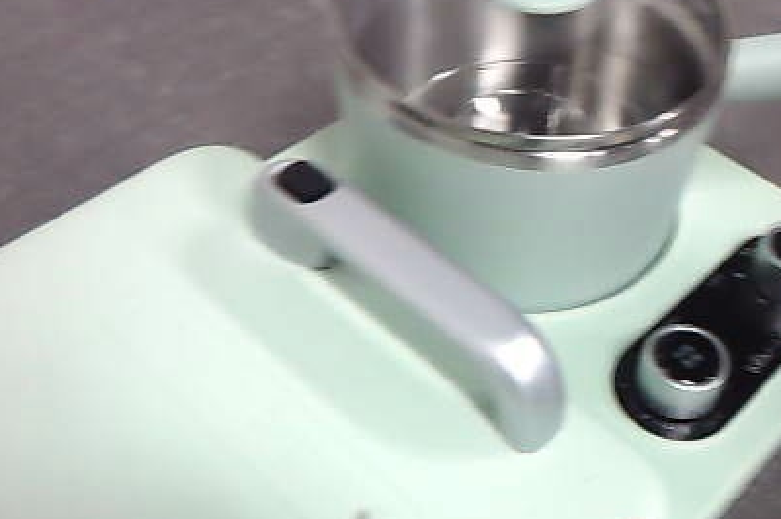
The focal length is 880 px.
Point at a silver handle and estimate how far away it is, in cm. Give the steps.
Location: (315, 219)
Endpoints: (261, 169), (561, 416)
Size in pixels = √((561 − 261)² + (416 − 169)²) = 389 px
Physical size ≈ 13.7 cm
Depth = focal length × physical size / size in pixels = 880 × 13.7 / 389 = 31.0 cm
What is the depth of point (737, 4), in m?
0.630
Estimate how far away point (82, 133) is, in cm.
49.9
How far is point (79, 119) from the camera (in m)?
0.506
